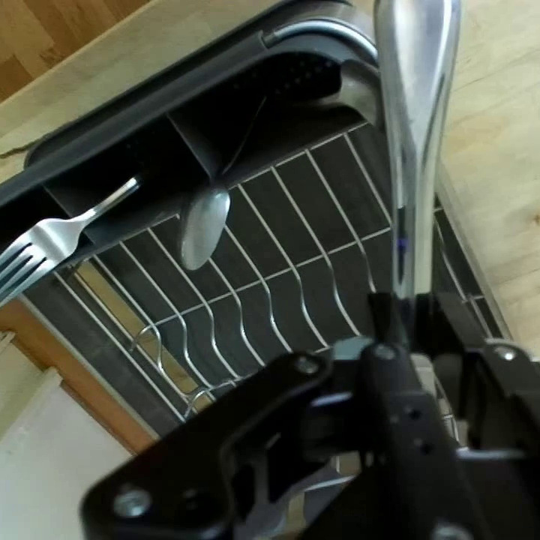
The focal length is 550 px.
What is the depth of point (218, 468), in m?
0.090
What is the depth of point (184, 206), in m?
0.318
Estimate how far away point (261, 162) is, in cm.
30.7
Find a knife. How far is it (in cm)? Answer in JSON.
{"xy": [418, 82], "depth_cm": 14.8}
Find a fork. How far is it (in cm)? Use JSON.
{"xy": [43, 244], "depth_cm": 33.6}
